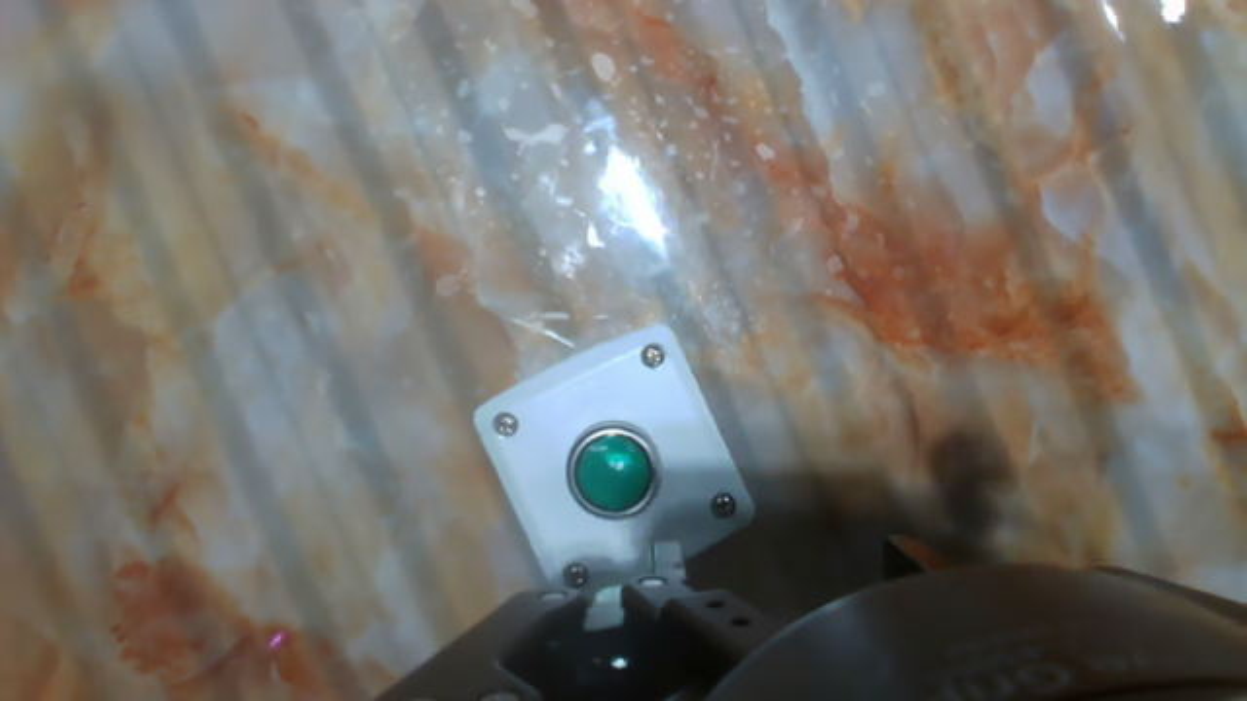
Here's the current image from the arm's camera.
Planning a pinch grasp: is the green button at <612, 470> narrower than the 6 cm finger gap? Reply YES or NO.
YES
